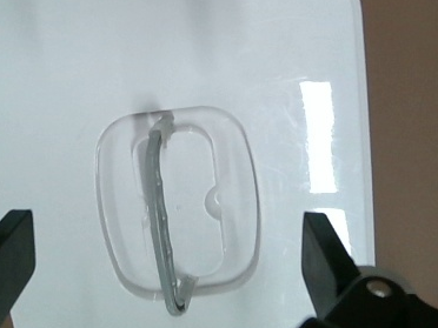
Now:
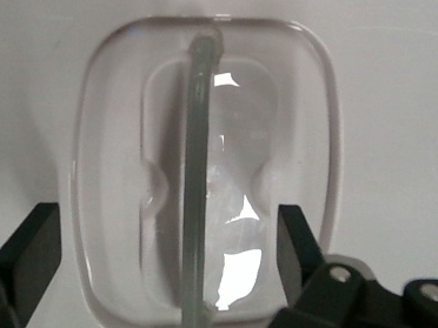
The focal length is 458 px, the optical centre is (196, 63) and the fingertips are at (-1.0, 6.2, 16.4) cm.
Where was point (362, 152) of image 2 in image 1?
[273, 174]
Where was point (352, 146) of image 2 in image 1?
[266, 171]
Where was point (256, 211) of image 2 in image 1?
[211, 217]
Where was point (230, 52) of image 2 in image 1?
[181, 126]
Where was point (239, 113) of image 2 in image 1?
[193, 161]
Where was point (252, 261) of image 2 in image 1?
[214, 247]
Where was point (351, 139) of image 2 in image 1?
[265, 167]
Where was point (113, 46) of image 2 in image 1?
[111, 132]
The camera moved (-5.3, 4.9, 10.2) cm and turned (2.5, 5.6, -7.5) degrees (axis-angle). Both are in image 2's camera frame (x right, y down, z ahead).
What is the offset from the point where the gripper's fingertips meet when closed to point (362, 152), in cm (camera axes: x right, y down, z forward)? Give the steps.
Same point in image 1: (273, 174)
Lens distortion: small
Corrected for the turn = (273, 174) rotated by (-2.5, -5.6, 7.5) degrees = (212, 200)
Disparity in x = 212 - 362 = -150 px
Pixels from centre = 212 - 196 = 16 px
Depth = (focal length · move right - pixels from centre · move ahead) / disparity = (458 · (-5.3) - 16 · 10.2) / (-150) = (-2427.4 - 163.2) / (-150) = -2590.6 / (-150) = 17.3 cm
Right of the camera = (x - centre x) · depth / focal length = (362 - 196) · 17.3 / 458 = 6.3 cm
Down from the camera = (y - centre y) · depth / focal length = (152 - 63) · 17.3 / 458 = 3.4 cm
From the fingertips = (right, down, depth) - fingertips = (6.3, 3.4, 17.3) - (-1.0, 6.2, 16.4) = (7.3, -2.8, 0.9) cm
Between the fingers? no
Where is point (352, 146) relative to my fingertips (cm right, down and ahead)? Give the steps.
Same point in image 1: (266, 171)
Lens distortion: small
Corrected for the turn = (266, 171) rotated by (-2.5, -5.6, 7.5) degrees = (205, 197)
Disparity in x = 205 - 352 = -147 px
Pixels from centre = 205 - 196 = 9 px
Depth = (focal length · move right - pixels from centre · move ahead) / disparity = (458 · (-5.3) - 9 · 10.2) / (-147) = (-2427.4 - 91.8) / (-147) = -2519.2 / (-147) = 17.1 cm
Right of the camera = (x - centre x) · depth / focal length = (352 - 196) · 17.1 / 458 = 5.8 cm
Down from the camera = (y - centre y) · depth / focal length = (146 - 63) · 17.1 / 458 = 3.1 cm
From the fingertips = (right, down, depth) - fingertips = (5.8, 3.1, 17.1) - (-1.0, 6.2, 16.4) = (6.8, -3.1, 0.7) cm
Between the fingers? no
